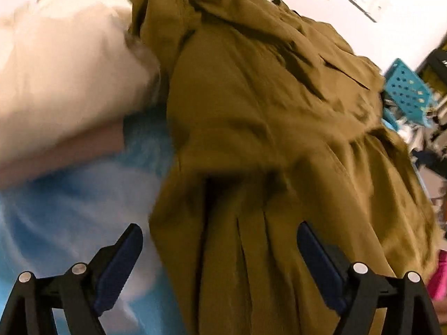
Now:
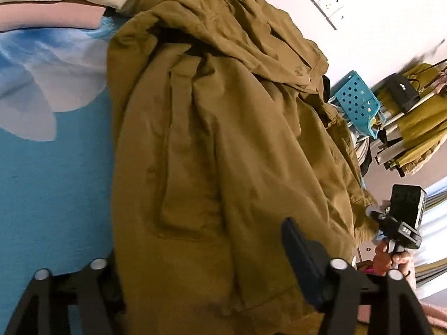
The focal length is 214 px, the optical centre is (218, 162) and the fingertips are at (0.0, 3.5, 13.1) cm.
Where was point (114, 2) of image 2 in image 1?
[131, 108]
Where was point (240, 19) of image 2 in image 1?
[293, 70]
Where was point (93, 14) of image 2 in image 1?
[111, 136]
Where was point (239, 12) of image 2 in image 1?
[291, 63]
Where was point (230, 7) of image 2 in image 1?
[279, 58]
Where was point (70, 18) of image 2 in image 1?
[83, 153]
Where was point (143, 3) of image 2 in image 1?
[173, 115]
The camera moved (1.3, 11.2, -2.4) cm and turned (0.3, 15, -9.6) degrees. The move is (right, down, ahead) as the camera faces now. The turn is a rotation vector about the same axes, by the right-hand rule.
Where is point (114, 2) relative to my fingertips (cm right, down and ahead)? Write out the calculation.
Same point in image 1: (131, 108)
Lens distortion: too large to triangulate
Estimated depth: about 15.3 cm
Right of the camera: about -10.6 cm
Down from the camera: about -16.3 cm
From the fingertips = (right, down, depth) - fingertips = (-10.6, -16.3, 15.3) - (0.0, 3.5, 13.1) = (-10.6, -19.8, 2.2) cm
Is that point where the fingertips would close? no
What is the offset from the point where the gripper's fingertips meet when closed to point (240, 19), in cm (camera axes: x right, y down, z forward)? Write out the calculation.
Same point in image 1: (293, 70)
Lens distortion: too large to triangulate
Estimated depth: about 23.8 cm
Right of the camera: about 2.9 cm
Down from the camera: about -19.1 cm
From the fingertips = (right, down, depth) - fingertips = (2.9, -19.1, 23.8) - (0.0, 3.5, 13.1) = (2.9, -22.6, 10.7) cm
Is that point where the fingertips would close? no
